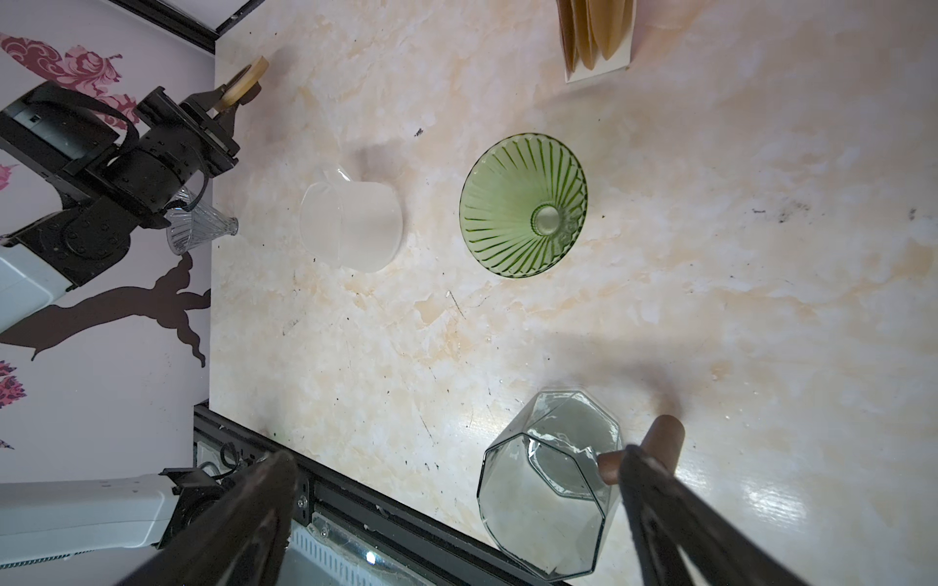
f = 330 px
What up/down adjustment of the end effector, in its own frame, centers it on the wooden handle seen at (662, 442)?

down: 8.3 cm

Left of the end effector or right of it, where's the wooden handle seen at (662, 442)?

right

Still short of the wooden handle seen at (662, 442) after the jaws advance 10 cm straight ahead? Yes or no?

no

